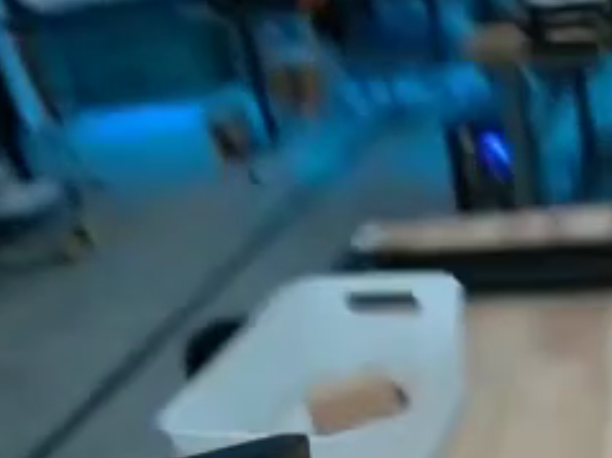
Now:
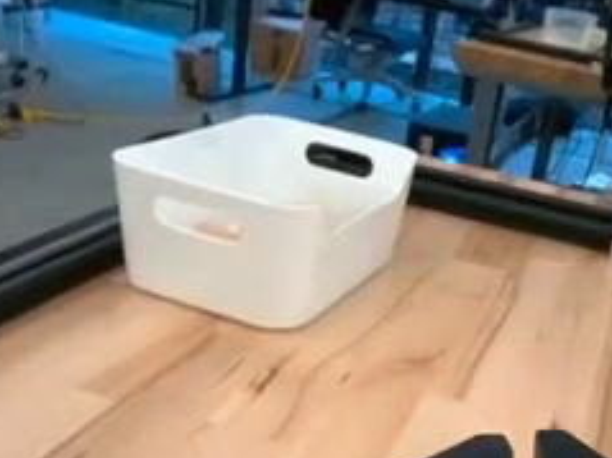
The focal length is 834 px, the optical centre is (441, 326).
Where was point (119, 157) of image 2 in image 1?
[169, 425]
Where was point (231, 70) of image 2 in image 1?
[261, 119]
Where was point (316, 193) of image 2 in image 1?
[372, 354]
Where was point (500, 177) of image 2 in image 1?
[549, 224]
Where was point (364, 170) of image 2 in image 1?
[412, 306]
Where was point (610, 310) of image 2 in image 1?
out of view
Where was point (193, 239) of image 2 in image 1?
out of view
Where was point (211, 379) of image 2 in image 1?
out of view
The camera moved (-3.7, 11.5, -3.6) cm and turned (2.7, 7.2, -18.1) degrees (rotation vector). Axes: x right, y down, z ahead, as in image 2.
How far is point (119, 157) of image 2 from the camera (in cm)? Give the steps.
Same point in image 1: (169, 425)
Lens distortion: small
With the camera's turn undone = (169, 425) rotated by (-2.7, -7.2, 18.1) degrees = (22, 359)
Parallax in y = 359 - 157 = 202 px
Pixels from centre = 359 - 326 = 33 px
Depth = (focal length * move down - pixels from centre * move ahead) / parallax = (834 * 11.5 - 33 * (-3.6)) / 202 = (9591 - (-118.8)) / 202 = 9709.8 / 202 = 48.1 cm
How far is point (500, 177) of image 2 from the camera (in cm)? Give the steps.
Same point in image 1: (549, 224)
Lens distortion: small
With the camera's turn undone = (549, 224) rotated by (-2.7, -7.2, 18.1) degrees = (465, 286)
Parallax in y = 286 - 177 = 109 px
Pixels from centre = 286 - 326 = -40 px
Depth = (focal length * move down - pixels from centre * move ahead) / parallax = (834 * 11.5 - (-40) * (-3.6)) / 109 = (9591 - 144) / 109 = 9447 / 109 = 86.7 cm
